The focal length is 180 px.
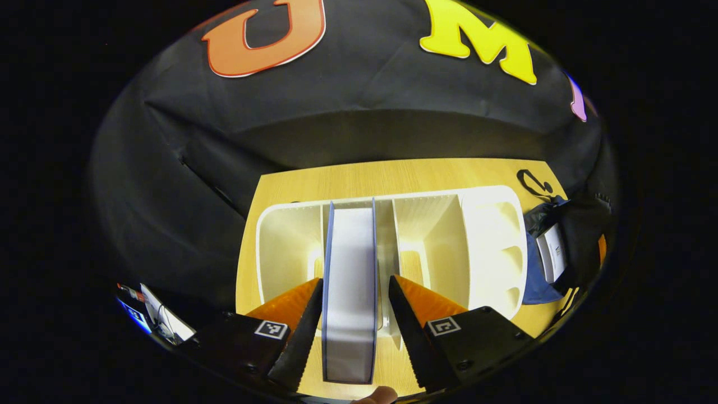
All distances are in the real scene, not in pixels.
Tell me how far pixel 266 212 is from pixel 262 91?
0.301 meters

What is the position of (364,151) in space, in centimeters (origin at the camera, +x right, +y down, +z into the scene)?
(1.8, -15.7, 43.8)

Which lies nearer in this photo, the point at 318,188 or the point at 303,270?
the point at 303,270

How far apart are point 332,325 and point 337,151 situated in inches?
16.73

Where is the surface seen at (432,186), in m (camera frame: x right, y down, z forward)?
(0.186, -0.052, 0.416)

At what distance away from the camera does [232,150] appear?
40.0 cm

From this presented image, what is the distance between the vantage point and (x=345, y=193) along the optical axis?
1.396 feet

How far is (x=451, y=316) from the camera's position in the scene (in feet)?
0.211

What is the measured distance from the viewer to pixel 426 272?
302mm

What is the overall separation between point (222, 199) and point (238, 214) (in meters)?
0.110

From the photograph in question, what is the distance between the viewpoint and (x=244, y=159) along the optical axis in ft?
1.442

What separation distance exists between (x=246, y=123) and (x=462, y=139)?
557mm

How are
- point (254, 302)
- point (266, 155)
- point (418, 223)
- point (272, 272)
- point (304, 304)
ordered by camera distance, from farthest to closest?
point (266, 155)
point (254, 302)
point (418, 223)
point (272, 272)
point (304, 304)

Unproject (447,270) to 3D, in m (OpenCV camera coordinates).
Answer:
(0.131, 0.110, 0.221)

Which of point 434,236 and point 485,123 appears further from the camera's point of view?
point 485,123

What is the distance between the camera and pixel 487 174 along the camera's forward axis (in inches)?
16.92

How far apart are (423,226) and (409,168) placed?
0.240m

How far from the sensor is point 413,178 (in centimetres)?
43.4

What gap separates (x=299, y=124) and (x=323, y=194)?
203mm

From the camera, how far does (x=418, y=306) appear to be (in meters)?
0.088

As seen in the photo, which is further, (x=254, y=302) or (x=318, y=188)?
(x=318, y=188)

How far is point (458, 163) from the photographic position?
45.2 cm

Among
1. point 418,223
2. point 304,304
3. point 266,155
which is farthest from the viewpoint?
point 266,155
